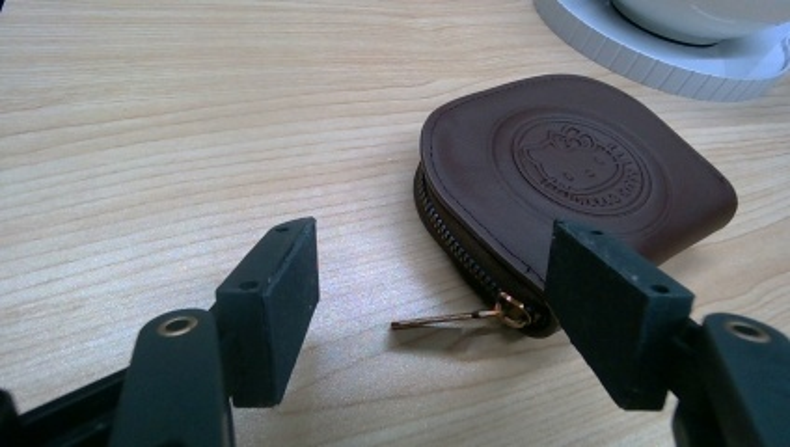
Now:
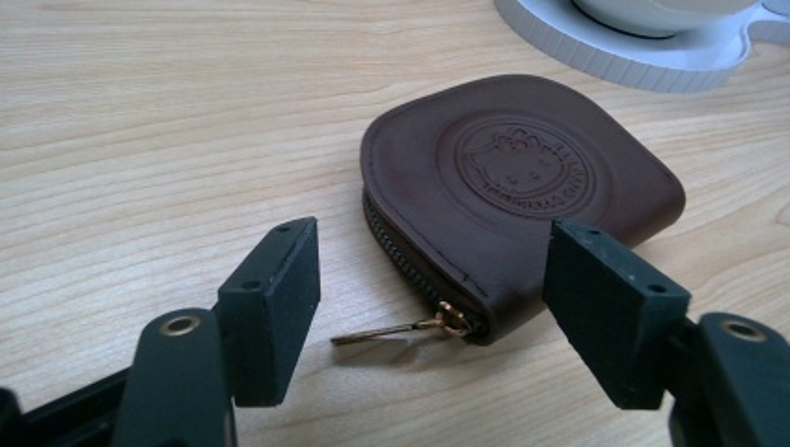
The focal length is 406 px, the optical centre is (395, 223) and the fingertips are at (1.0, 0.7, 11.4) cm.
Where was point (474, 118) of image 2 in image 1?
[528, 115]
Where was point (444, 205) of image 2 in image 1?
[503, 198]
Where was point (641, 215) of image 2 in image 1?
[695, 217]
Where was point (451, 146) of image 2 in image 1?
[508, 141]
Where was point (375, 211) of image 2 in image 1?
[434, 201]
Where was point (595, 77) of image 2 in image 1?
[635, 82]
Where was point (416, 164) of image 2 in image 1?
[474, 157]
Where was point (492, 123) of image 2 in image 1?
[546, 121]
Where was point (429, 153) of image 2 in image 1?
[486, 147]
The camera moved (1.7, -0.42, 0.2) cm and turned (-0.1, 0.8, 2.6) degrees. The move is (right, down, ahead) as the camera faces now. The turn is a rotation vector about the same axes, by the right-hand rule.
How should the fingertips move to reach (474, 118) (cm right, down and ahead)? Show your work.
Match in image 1: (528, 115)
Lens distortion: small
Without the rotation = (528, 115) rotated by (0.1, -0.8, -2.6) degrees = (517, 109)
Parallax in x = 517 - 474 = 43 px
Pixels from centre = 517 - 395 = 122 px
Depth = (focal length × move right - pixels from centre × move ahead) / parallax = (406 × 1.7 - 122 × 0.2) / 43 = (690.2 - 24.4) / 43 = 665.8 / 43 = 15.5 cm
Right of the camera = (x - centre x) × depth / focal length = (474 - 395) × 15.5 / 406 = 3.0 cm
Down from the camera = (y - centre y) × depth / focal length = (118 - 223) × 15.5 / 406 = -4.0 cm
Offset = (right, down, depth) - fingertips = (3.0, -4.0, 15.5) - (1.0, 0.7, 11.4) = (2.0, -4.7, 4.1) cm
Between the fingers? no
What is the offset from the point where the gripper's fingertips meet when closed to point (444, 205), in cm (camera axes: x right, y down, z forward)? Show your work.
Match in image 1: (503, 198)
Lens distortion: small
Without the rotation = (503, 198) rotated by (0.1, -0.8, -2.6) degrees = (496, 193)
Parallax in x = 496 - 444 = 52 px
Pixels from centre = 496 - 395 = 101 px
Depth = (focal length × move right - pixels from centre × move ahead) / parallax = (406 × 1.7 - 101 × 0.2) / 52 = (690.2 - 20.2) / 52 = 670 / 52 = 12.9 cm
Right of the camera = (x - centre x) × depth / focal length = (444 - 395) × 12.9 / 406 = 1.6 cm
Down from the camera = (y - centre y) × depth / focal length = (205 - 223) × 12.9 / 406 = -0.6 cm
Offset = (right, down, depth) - fingertips = (1.6, -0.6, 12.9) - (1.0, 0.7, 11.4) = (0.6, -1.3, 1.5) cm
Between the fingers? no
